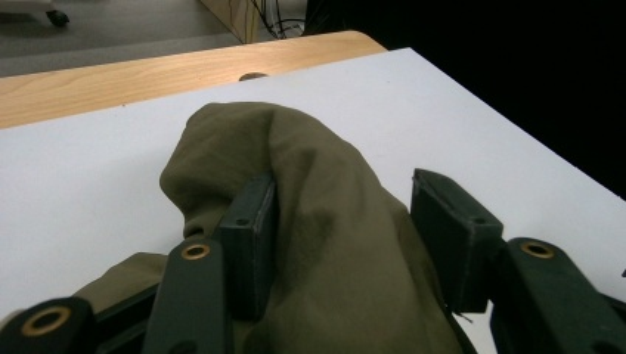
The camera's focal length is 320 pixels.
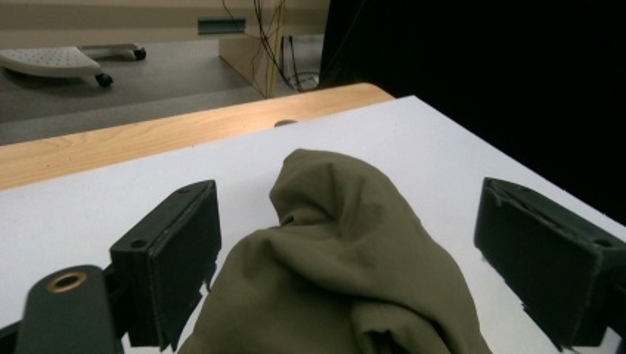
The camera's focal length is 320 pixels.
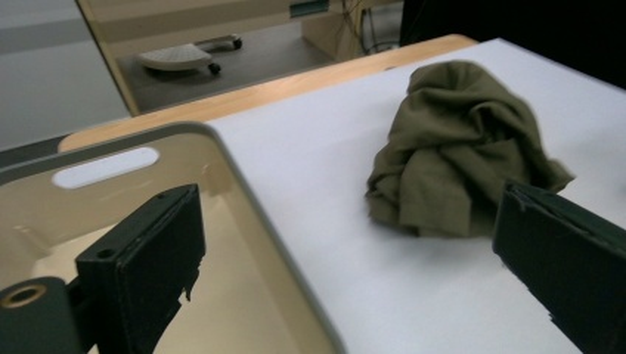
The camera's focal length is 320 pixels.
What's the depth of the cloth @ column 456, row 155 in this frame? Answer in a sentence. The range from the camera to the cloth @ column 456, row 155 is 0.274m.
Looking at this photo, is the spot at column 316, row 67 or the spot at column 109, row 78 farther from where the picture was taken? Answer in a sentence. For the spot at column 316, row 67 versus the spot at column 109, row 78, the deeper object is the spot at column 316, row 67.
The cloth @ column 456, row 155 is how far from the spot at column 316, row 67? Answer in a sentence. The estimated distance from the cloth @ column 456, row 155 to the spot at column 316, row 67 is 1.712m.
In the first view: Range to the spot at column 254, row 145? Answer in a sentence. The distance between the lens and the spot at column 254, row 145 is 0.119m.
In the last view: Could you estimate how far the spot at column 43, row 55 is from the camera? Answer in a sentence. The spot at column 43, row 55 lies at roughly 1.101m from the camera.
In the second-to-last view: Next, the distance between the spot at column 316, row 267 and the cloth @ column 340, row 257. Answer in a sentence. distance from the spot at column 316, row 267 to the cloth @ column 340, row 257 is roughly 0.012m
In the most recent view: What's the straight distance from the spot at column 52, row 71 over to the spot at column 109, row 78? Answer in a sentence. As the crow flies, the spot at column 52, row 71 to the spot at column 109, row 78 is 0.176m.
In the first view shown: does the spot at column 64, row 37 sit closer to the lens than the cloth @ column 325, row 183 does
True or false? false
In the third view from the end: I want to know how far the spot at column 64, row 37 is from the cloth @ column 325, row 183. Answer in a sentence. The spot at column 64, row 37 and the cloth @ column 325, row 183 are 1.653m apart.
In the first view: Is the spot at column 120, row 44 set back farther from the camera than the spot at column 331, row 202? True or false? true
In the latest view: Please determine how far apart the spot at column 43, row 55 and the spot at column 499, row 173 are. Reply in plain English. Straight-line distance, the spot at column 43, row 55 to the spot at column 499, row 173: 1.435m.
